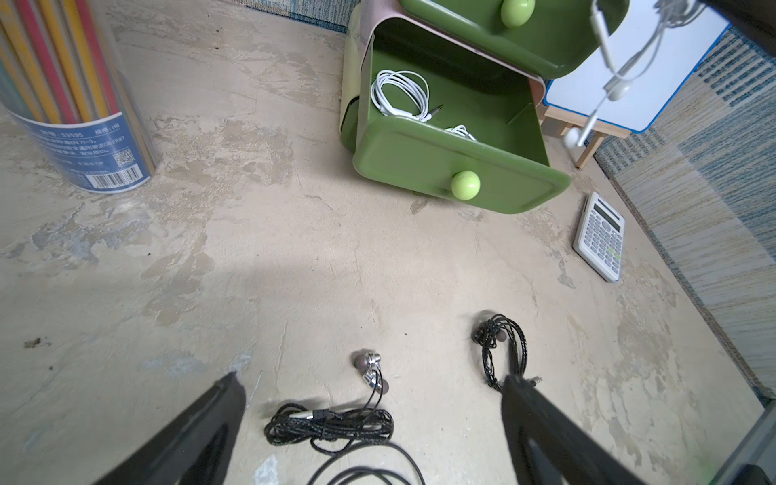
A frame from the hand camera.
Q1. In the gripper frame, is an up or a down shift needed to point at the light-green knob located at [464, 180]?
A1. Up

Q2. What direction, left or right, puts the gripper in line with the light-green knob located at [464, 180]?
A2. Right

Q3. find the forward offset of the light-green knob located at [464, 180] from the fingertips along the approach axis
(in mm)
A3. 158 mm

